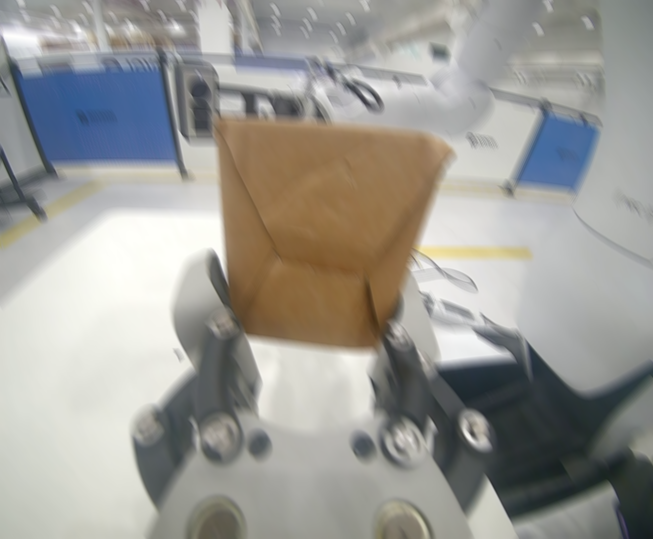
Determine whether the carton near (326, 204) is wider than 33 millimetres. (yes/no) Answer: Yes
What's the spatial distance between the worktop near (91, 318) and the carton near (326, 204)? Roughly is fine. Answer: Roughly 398 millimetres.
